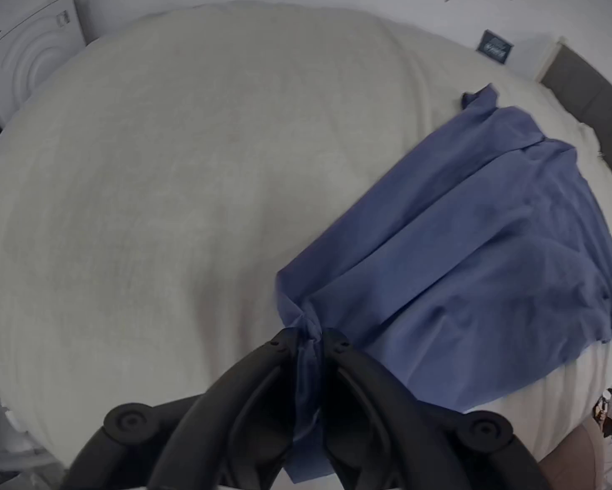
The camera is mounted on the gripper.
Query: Could you estimate how far the spot at [473, 57] is from the camera in centimeters? Answer in JSON.
Result: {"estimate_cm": 45.8}
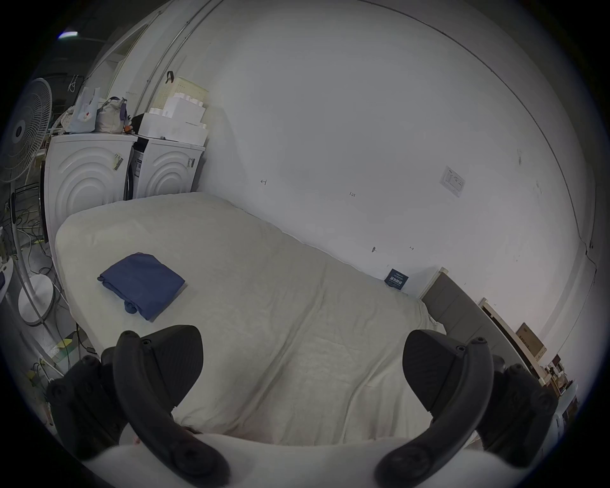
Query: Could you estimate how far the spot at [457, 281] is from the camera in centimeters? Answer in JSON.
Result: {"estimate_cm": 122.6}
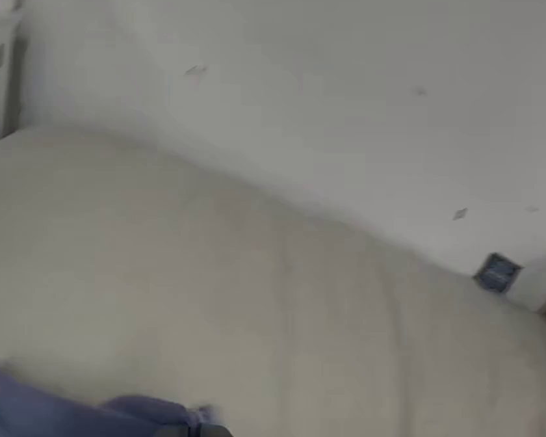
Query: Could you estimate how far the spot at [246, 426] is from the camera in centimeters? Answer in JSON.
Result: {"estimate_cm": 43.4}
